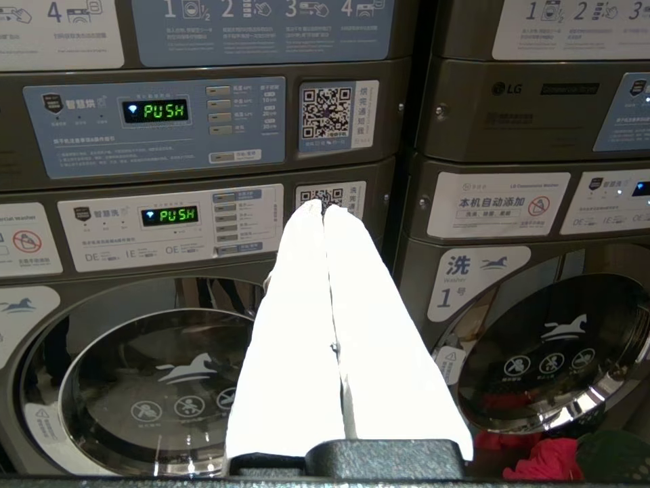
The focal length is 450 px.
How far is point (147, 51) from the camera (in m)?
0.463
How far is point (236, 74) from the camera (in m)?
0.494
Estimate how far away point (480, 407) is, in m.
0.930
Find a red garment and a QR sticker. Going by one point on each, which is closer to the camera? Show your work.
Red garment: pixel (550, 465), depth ≈ 92.8 cm
QR sticker: pixel (325, 100), depth ≈ 53.9 cm
Comparison: 53.9 < 92.8
Closer to the camera: QR sticker
